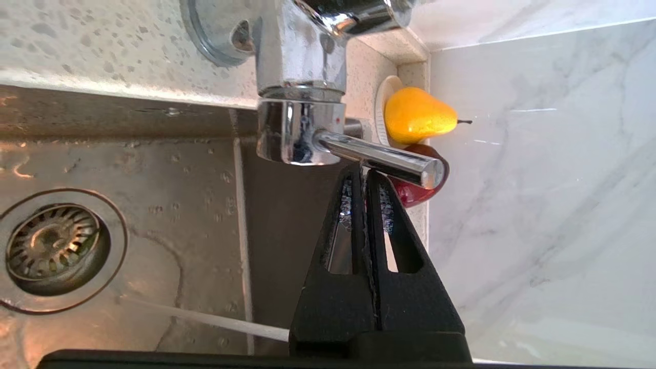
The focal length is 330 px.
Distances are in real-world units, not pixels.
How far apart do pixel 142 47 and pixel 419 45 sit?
371mm

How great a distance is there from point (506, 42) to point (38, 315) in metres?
0.592

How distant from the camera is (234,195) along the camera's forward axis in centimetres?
48.6

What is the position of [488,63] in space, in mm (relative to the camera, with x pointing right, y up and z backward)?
(215, 168, -452)

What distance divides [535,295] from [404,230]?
468 mm

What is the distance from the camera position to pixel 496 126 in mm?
456

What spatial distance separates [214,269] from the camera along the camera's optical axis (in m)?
0.460

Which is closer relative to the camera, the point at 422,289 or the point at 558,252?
the point at 422,289

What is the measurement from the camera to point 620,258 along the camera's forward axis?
412mm

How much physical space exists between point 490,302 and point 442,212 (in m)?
0.148

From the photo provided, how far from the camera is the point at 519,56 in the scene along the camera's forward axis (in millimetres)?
434

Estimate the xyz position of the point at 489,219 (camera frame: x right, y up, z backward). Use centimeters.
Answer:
(22.6, -4.5, -47.1)

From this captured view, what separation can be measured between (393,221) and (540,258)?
445mm

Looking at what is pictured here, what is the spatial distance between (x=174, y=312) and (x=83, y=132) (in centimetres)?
23.6

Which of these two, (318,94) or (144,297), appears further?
(144,297)

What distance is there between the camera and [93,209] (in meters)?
0.323

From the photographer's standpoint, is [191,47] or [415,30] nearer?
[191,47]

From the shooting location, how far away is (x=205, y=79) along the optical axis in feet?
0.583

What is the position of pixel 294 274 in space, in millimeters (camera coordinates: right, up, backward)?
(-51, -126, -482)

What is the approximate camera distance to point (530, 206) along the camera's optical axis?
1.464 ft

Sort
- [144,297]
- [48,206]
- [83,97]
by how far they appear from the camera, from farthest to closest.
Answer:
1. [144,297]
2. [48,206]
3. [83,97]

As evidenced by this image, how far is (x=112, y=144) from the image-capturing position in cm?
33.3

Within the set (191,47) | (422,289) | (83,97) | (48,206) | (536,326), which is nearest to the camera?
(422,289)
